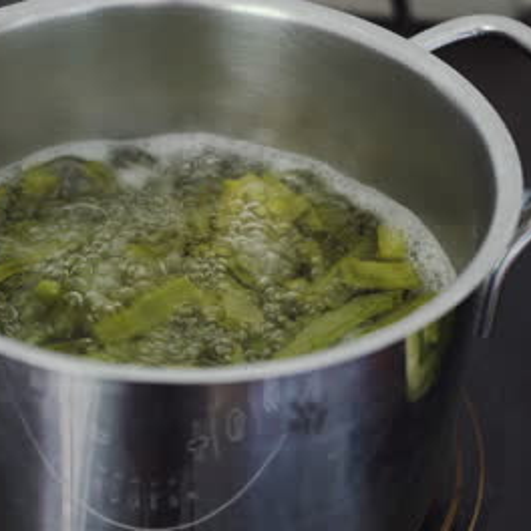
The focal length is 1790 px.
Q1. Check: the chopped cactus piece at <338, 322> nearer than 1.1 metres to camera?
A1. Yes.

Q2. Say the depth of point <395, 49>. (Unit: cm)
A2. 57.5 centimetres.

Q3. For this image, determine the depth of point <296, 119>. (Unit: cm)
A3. 62.7 centimetres.

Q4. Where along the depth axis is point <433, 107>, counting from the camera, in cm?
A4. 56.8 centimetres.

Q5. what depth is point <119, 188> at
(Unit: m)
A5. 0.635 metres.

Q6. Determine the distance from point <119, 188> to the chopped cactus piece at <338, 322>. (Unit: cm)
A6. 11.3 centimetres.

